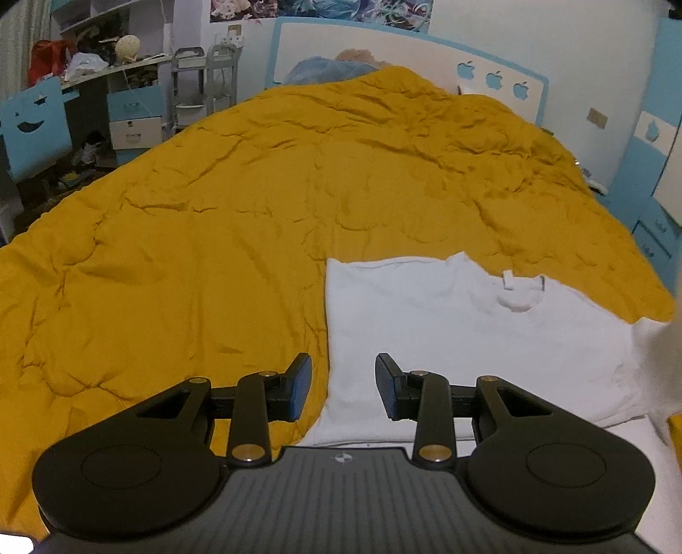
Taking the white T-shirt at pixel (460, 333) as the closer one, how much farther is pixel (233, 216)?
0.118 m
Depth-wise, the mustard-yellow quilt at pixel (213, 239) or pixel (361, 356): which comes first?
pixel (361, 356)
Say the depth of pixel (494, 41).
1.207 m
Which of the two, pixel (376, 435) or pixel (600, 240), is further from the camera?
pixel (600, 240)
